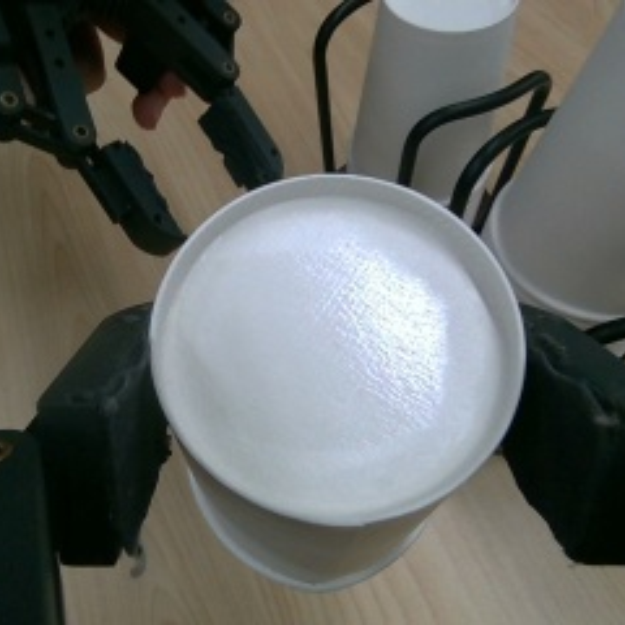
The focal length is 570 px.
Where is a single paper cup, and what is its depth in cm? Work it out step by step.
Position in the image: (337, 378)
Edges: (187, 243), (457, 488)
Apparent size = sqrt((457 - 187)**2 + (488 - 243)**2) = 365 px
Actual size ~ 5.3 cm
Distance = focal length * actual size / apparent size = 570 * 5.3 / 365 = 8.3 cm
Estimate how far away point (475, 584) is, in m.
0.253
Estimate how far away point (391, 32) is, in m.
0.225
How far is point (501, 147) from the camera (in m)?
0.210
